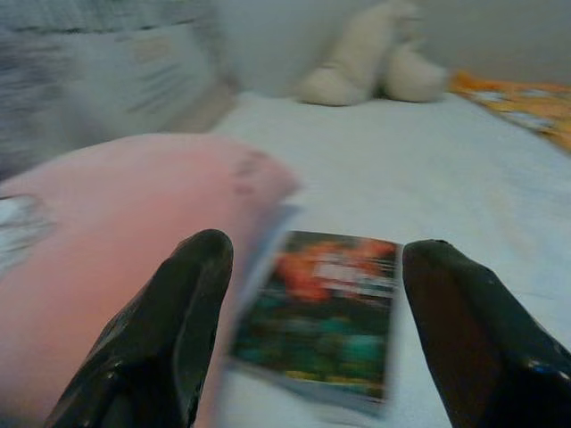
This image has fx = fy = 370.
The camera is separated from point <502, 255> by 0.427 meters.
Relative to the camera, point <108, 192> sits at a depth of 0.307 meters.
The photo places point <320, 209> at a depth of 0.529 meters.
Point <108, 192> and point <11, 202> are 0.071 meters apart.
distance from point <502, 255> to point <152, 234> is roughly 0.389 meters
